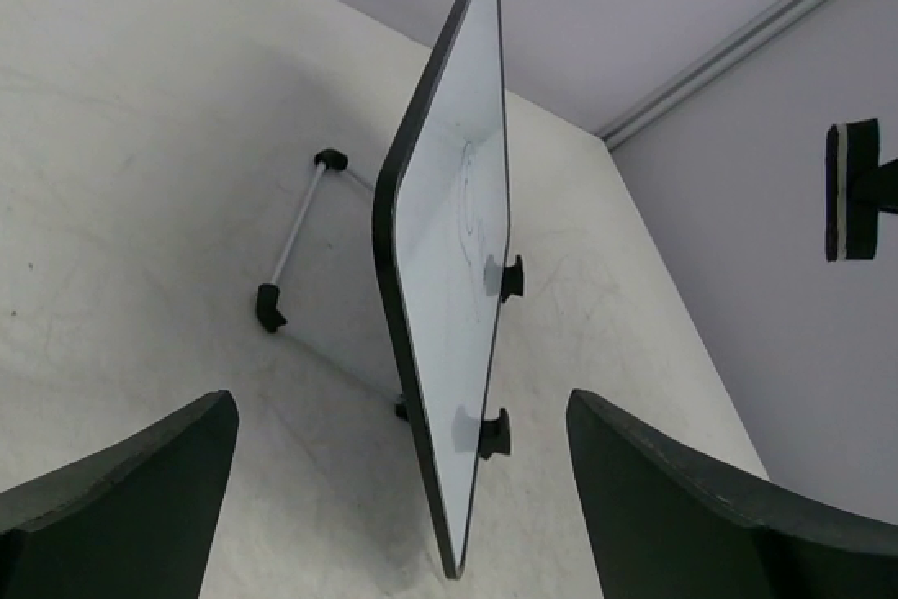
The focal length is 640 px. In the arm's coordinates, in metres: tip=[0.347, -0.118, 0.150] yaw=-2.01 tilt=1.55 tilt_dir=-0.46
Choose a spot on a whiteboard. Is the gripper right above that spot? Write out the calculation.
Whiteboard: at (440, 200)
Going straight down, the gripper lands at: (151, 559)
Offset right in the picture ~ 0.029 m
Offset up in the picture ~ 0.105 m
Picture right, in the arm's axes = (cos(yaw), sin(yaw)) = (cos(-2.01), sin(-2.01)) = (-0.425, -0.905)
Picture up, in the arm's axes = (-sin(yaw), cos(yaw)) = (0.905, -0.425)
Move = offset right * picture right + offset up * picture up = 0.029 * (-0.425, -0.905) + 0.105 * (0.905, -0.425) = (0.083, -0.071) m
Goal = tip + move = (0.347, -0.118) + (0.083, -0.071) = (0.430, -0.189) m
Length of the move = sqrt(0.083**2 + (-0.071)**2) = 0.109 m
Lined up (within 0.02 m)? 0.109 >= 0.02, so no
